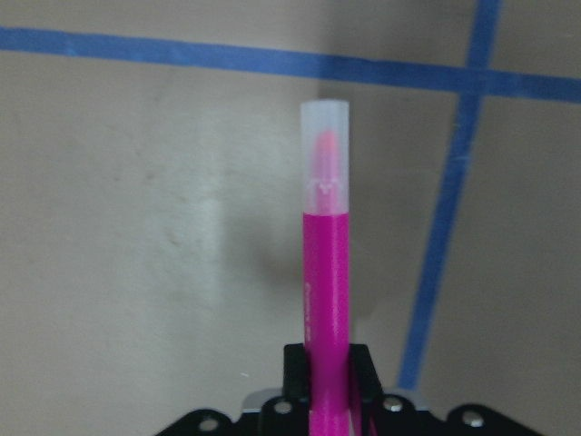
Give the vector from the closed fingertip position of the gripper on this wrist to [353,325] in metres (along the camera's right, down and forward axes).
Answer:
(0.017, -0.006, 0.046)

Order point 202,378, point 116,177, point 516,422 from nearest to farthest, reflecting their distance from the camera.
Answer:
point 516,422
point 116,177
point 202,378

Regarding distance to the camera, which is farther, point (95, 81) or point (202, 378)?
point (202, 378)

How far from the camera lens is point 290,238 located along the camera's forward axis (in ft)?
0.654

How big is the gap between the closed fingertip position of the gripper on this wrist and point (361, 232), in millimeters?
66

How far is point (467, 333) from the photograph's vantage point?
0.209 meters

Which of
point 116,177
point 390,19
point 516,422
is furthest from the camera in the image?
point 116,177

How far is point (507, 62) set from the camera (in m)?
0.176

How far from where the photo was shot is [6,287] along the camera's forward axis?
211 millimetres

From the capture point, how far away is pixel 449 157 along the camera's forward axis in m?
0.187

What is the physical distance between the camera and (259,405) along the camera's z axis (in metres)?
0.116

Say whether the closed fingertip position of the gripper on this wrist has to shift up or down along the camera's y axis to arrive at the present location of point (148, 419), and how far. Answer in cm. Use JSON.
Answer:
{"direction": "down", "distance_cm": 5.0}

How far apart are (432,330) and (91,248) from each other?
0.559 ft

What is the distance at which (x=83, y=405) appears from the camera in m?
0.226

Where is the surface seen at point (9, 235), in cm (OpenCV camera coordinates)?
(-13.8, 0.8, 20.5)

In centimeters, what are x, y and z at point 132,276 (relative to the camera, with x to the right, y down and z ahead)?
(-7.8, 2.8, 20.6)

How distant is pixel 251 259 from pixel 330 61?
97mm

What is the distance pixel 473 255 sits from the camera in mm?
196

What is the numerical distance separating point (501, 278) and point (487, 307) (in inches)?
0.61

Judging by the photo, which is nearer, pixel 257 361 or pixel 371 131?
pixel 371 131

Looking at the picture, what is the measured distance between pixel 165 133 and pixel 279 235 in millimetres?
69

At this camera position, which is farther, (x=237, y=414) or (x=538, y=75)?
(x=237, y=414)

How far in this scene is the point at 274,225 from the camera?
19.8 cm

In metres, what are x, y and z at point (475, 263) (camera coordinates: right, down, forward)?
(0.085, 0.021, 0.197)

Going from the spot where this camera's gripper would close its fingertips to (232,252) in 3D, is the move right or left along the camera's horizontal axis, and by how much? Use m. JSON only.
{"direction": "left", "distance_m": 0.041}

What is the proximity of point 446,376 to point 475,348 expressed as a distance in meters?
0.020

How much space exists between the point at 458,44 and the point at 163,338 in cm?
19.3
